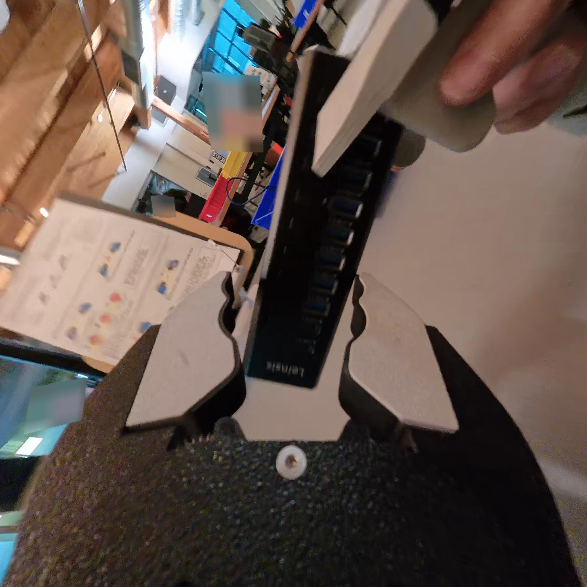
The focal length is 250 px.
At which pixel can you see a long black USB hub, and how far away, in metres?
(317, 254), 0.122 metres

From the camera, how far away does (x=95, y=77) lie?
14.472 feet

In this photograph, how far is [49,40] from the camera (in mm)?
3224

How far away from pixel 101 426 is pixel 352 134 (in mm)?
121

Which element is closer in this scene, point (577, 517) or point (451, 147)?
point (451, 147)

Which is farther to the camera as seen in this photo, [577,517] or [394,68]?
[577,517]

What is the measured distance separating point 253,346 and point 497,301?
0.188 m

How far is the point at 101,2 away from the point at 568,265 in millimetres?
6012

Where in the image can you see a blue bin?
[267,203]

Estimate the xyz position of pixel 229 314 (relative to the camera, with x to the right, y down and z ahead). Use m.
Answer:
(-0.027, 0.009, 0.102)

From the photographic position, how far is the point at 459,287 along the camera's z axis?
218 mm

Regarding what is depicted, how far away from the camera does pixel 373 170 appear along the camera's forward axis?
0.361 feet

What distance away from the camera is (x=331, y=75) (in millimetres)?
100

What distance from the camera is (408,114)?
0.093m

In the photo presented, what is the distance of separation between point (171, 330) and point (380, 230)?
12.43 inches

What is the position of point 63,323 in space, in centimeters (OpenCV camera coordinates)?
(-44.2, 5.8, 47.3)

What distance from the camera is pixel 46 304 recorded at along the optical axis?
484mm

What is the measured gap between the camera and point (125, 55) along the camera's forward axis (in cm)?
403.2

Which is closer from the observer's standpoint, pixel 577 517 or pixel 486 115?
pixel 486 115
